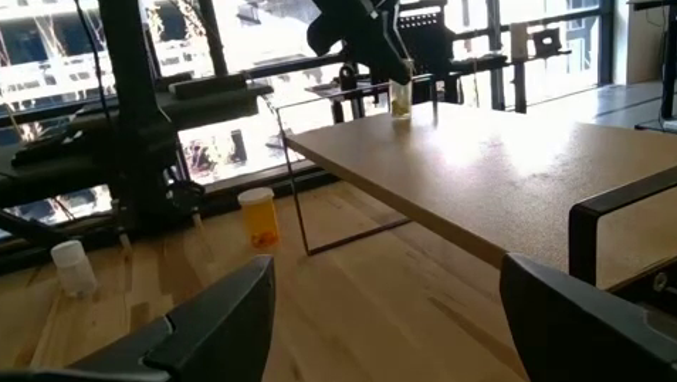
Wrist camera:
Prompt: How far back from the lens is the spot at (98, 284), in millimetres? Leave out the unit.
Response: 577

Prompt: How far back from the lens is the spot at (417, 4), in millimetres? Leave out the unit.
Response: 2539

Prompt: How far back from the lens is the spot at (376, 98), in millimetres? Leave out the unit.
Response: 2703

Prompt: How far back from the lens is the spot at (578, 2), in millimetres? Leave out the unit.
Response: 4522

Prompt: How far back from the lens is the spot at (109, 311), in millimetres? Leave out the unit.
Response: 507

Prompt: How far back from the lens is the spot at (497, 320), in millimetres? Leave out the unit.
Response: 387

